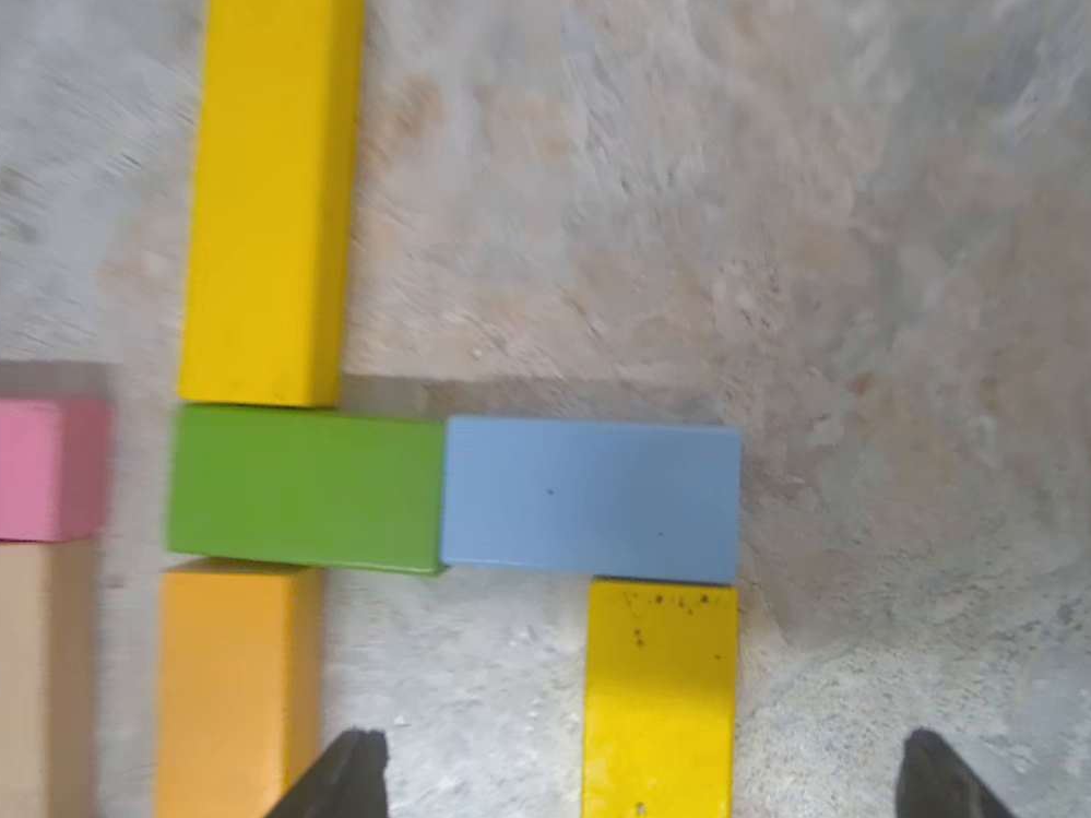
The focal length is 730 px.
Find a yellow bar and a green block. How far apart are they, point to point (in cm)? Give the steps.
Yellow bar: pixel (283, 6), depth ~ 16.2 cm
Green block: pixel (305, 487), depth ~ 15.7 cm
Gap in the image plane ~ 9.8 cm
Depth gap = 16.2 - 15.7 = 0.5 cm
Total distance = sqrt(gap in the image plane**2 + depth gap**2) = sqrt(9.8**2 + 0.5**2) = 9.8 cm
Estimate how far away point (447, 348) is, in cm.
17.0
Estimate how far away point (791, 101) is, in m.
0.17
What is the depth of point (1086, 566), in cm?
15.3
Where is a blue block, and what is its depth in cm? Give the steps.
Location: (567, 497)
Opposite edges: (443, 494), (739, 506)
Size in the image = sqrt((739 - 443)**2 + (506 - 494)**2) = 296 px
True size ~ 6.1 cm
Distance = focal length * true size / size in the image = 730 * 6.1 / 296 = 15.0 cm
